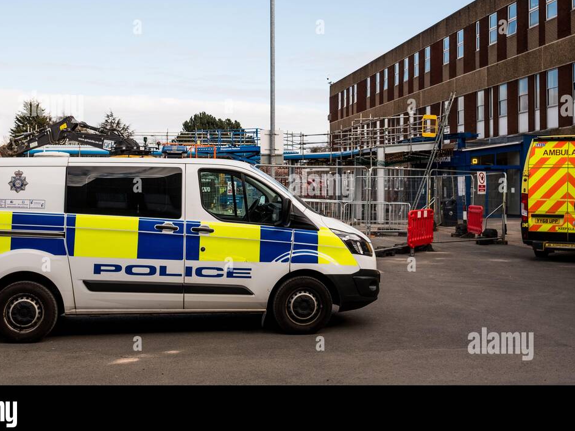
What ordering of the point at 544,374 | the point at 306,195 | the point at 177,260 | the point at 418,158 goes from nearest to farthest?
the point at 544,374
the point at 177,260
the point at 306,195
the point at 418,158

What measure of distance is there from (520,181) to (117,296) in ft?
94.4

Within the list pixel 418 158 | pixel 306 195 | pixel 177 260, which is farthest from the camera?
pixel 418 158

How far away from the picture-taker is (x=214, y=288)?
7.42m

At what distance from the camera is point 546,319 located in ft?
27.4

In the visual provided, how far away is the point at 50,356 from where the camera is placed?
6623 mm

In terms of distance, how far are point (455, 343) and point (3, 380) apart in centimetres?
422

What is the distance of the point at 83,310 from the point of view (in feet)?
24.1

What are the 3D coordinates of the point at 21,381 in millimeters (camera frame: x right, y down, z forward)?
(-2149, 1341, 5692)

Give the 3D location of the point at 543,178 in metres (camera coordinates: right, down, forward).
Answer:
(5.71, -0.83, 15.14)

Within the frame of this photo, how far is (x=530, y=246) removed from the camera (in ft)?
64.5

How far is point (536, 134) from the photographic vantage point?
31714 millimetres

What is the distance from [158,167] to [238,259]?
130 centimetres

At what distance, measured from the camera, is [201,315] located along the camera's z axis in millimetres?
8895

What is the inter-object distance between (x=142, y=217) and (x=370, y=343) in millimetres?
2719

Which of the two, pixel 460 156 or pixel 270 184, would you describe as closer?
pixel 270 184

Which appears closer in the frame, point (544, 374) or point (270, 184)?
point (544, 374)

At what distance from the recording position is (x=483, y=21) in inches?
1476

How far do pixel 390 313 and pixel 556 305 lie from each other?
2.45 meters

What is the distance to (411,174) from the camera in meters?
22.1

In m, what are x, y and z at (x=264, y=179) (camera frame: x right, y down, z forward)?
(-0.26, -0.39, 7.61)

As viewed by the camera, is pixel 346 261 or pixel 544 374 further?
pixel 346 261

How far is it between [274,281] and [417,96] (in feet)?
134
